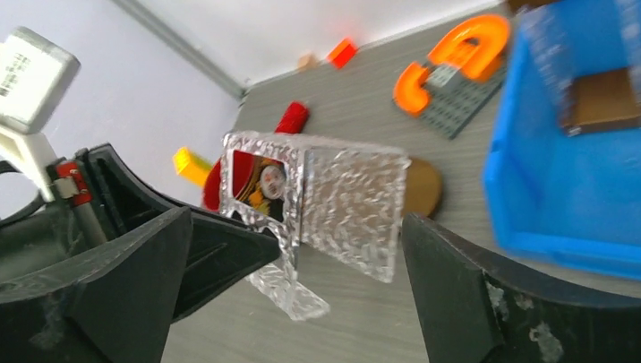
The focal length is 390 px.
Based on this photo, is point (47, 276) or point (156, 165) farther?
point (156, 165)

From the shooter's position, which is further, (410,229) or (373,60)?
(373,60)

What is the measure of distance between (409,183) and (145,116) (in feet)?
2.005

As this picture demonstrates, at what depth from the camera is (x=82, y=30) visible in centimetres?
72.2

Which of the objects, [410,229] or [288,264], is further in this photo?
[288,264]

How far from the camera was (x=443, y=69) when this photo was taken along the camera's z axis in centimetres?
51.6

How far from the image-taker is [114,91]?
2.512ft

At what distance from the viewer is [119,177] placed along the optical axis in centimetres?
18.3

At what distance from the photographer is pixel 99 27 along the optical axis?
0.746 m

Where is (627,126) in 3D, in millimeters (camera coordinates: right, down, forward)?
(281, -50, 367)

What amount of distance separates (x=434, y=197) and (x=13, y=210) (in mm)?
684

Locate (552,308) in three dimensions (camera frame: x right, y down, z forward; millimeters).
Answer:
(37, 20, 63)

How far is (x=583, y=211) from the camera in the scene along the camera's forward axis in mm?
361

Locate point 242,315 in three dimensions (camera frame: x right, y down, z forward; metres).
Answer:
(-0.119, 0.202, 0.580)

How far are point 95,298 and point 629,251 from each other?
0.334 metres

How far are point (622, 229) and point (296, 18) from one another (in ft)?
1.951

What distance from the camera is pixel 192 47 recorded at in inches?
34.48

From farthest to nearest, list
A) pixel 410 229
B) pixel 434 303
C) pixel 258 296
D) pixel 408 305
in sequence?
pixel 258 296 > pixel 408 305 > pixel 410 229 > pixel 434 303

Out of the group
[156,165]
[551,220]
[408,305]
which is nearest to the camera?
[551,220]

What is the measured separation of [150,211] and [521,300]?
173 mm

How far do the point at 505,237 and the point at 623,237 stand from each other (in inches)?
3.83

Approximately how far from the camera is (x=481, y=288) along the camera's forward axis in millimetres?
87

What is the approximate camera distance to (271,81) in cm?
87.5
